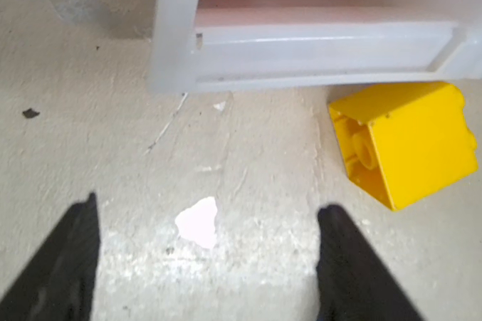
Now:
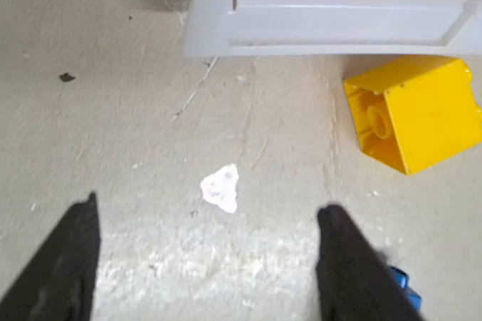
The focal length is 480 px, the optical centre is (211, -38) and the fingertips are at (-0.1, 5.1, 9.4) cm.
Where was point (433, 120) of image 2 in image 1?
[421, 151]
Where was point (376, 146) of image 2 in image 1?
[363, 175]
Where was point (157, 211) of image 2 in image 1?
[130, 250]
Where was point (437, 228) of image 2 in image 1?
[429, 255]
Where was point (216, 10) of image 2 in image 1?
[179, 48]
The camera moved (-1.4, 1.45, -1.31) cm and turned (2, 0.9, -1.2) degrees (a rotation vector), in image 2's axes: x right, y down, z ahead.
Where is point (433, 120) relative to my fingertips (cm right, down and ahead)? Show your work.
Match in image 1: (421, 151)
Lens distortion: small
Without the rotation = (421, 151) rotated by (-2, -0.9, 1.2) degrees = (411, 174)
Shift in y = 174 - 120 = 54 px
Pixels from centre = 174 - (-38) = 212 px
Depth = (focal length · move down - pixels from centre · move ahead) / shift = (480 · 1.45 - 212 · (-1.31)) / 54 = (696 - (-277.72)) / 54 = 973.72 / 54 = 18.0 cm
Right of the camera ≈ 8.4 cm
Down from the camera ≈ 5.6 cm
From the fingertips = (right, down, depth) - fingertips = (8.4, 5.6, 18.0) - (-0.1, 5.1, 9.4) = (8.5, 0.5, 8.6) cm
Between the fingers? no
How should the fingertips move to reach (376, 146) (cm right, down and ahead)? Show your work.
Match in image 1: (363, 175)
Lens distortion: small
Without the rotation = (363, 175) rotated by (-2, -0.9, 1.2) degrees = (352, 197)
Shift in y = 197 - 146 = 51 px
Pixels from centre = 197 - (-38) = 235 px
Depth = (focal length · move down - pixels from centre · move ahead) / shift = (480 · 1.45 - 235 · (-1.31)) / 51 = (696 - (-307.85)) / 51 = 1003.85 / 51 = 19.7 cm
Right of the camera ≈ 6.8 cm
Down from the camera ≈ 7.1 cm
From the fingertips = (right, down, depth) - fingertips = (6.8, 7.1, 19.7) - (-0.1, 5.1, 9.4) = (6.9, 2.0, 10.3) cm
Between the fingers? no
